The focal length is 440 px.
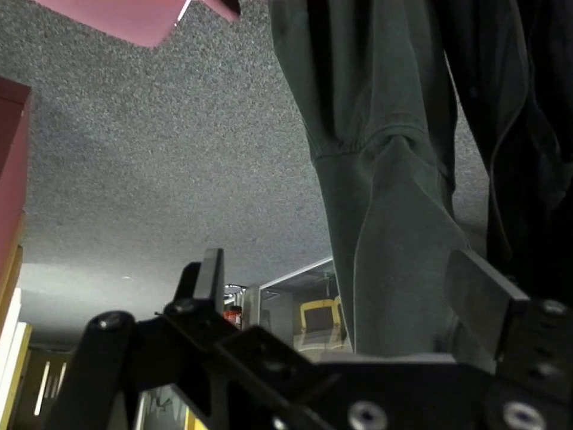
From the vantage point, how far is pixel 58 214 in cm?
317.0

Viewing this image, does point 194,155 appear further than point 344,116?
Yes

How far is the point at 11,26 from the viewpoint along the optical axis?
1.617 meters

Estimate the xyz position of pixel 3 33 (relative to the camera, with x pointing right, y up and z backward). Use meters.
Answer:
(-1.118, 0.717, -1.645)

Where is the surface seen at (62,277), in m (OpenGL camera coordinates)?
(-2.450, -0.684, -4.592)

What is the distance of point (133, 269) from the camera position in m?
4.329

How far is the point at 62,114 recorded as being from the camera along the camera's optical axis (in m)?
2.103

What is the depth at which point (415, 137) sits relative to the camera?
0.390 metres

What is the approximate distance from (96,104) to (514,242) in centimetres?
206.3

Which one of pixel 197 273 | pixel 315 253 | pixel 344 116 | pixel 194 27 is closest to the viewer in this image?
pixel 197 273

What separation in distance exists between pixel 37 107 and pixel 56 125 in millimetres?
152

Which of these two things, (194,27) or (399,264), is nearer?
(399,264)

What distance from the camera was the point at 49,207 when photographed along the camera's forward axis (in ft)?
10.056

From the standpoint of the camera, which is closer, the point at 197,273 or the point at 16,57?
the point at 197,273

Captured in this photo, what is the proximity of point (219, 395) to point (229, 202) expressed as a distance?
115.25 inches

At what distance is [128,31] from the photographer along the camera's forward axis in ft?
3.471

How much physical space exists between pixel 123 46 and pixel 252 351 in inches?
74.27

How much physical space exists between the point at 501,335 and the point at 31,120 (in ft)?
8.158

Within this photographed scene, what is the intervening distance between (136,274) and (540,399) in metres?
4.688

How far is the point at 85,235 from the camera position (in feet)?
11.568

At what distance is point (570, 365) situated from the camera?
3.70 inches

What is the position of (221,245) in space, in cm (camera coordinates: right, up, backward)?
(-57.4, -26.4, -374.7)

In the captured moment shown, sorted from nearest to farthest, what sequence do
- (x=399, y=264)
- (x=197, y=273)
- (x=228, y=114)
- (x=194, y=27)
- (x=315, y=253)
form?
(x=197, y=273) < (x=399, y=264) < (x=194, y=27) < (x=228, y=114) < (x=315, y=253)
